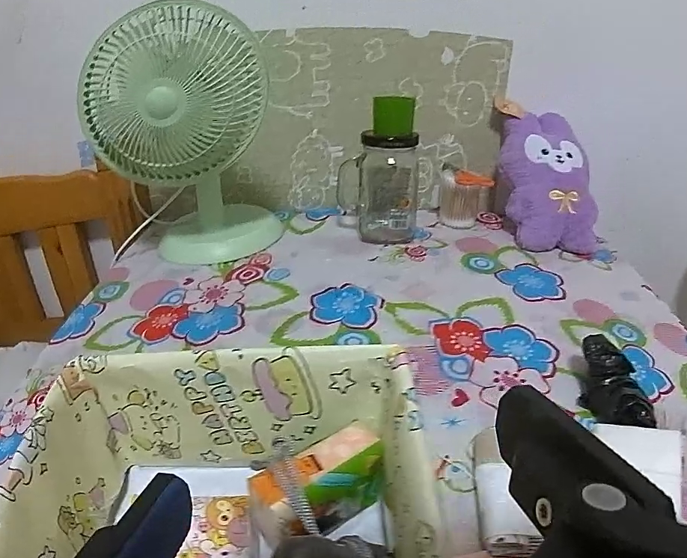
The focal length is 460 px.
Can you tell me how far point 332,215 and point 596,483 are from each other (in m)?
0.652

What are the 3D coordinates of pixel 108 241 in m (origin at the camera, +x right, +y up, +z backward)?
(-0.414, 0.077, -0.740)

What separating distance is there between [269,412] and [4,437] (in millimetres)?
266

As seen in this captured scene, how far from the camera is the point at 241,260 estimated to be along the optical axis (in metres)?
0.569

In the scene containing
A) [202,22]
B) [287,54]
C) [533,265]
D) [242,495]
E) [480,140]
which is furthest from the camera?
[480,140]

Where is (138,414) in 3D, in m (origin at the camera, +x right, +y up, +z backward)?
(-0.124, -0.076, -0.248)

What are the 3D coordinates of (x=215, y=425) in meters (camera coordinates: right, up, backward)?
(-0.075, -0.083, -0.250)

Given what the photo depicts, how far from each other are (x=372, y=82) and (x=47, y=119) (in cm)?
54.4

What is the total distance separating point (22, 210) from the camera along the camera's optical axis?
2.225 feet

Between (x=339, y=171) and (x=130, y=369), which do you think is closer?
(x=130, y=369)

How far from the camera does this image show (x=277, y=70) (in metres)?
0.632

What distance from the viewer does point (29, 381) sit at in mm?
366

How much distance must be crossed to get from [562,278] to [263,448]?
419 mm

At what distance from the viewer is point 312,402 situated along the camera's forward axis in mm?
246

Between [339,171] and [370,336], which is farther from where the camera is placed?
[339,171]

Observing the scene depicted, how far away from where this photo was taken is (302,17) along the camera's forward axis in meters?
0.593

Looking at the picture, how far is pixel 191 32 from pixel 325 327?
33.3 centimetres

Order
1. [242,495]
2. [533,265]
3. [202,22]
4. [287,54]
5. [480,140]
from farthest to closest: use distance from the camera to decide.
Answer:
1. [480,140]
2. [287,54]
3. [533,265]
4. [202,22]
5. [242,495]

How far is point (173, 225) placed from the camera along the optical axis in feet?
2.071

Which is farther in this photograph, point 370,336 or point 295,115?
point 295,115

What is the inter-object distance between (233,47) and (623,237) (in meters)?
0.710

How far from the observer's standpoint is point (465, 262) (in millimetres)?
550

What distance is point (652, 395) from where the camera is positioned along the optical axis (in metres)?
0.329
